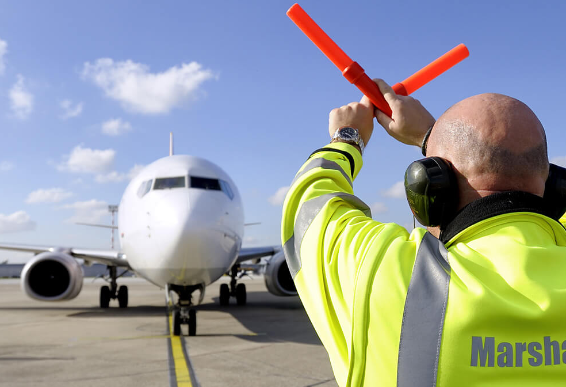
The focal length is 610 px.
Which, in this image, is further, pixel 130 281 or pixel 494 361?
pixel 130 281

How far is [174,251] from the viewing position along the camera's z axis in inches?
427

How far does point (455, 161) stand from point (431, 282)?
0.96 ft

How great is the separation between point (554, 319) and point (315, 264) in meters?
0.50

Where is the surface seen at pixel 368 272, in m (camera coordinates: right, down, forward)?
(0.17, 0.15, 1.17)

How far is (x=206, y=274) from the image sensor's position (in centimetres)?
1134

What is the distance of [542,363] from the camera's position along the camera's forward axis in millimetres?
1072

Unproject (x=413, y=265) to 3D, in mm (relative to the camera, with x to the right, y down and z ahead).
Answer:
(258, 141, 1169)

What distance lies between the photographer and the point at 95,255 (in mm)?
18099

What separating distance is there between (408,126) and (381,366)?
718 mm

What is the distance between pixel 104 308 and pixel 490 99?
63.0ft

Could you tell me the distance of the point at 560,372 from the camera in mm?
1077

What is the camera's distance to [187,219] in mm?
10968

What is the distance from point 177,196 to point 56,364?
380 centimetres

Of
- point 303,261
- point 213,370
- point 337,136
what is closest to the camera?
point 303,261

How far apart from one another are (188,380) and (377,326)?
6.85m

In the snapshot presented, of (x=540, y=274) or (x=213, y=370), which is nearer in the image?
(x=540, y=274)

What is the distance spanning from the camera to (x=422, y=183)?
1.23 m

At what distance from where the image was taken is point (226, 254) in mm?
11894

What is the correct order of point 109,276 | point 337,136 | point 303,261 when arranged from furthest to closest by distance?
point 109,276
point 337,136
point 303,261

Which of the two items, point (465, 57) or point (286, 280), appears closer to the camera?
point (465, 57)

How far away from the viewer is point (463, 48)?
172 cm

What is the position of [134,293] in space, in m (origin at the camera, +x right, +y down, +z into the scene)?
(-7.22, 4.97, 30.80)
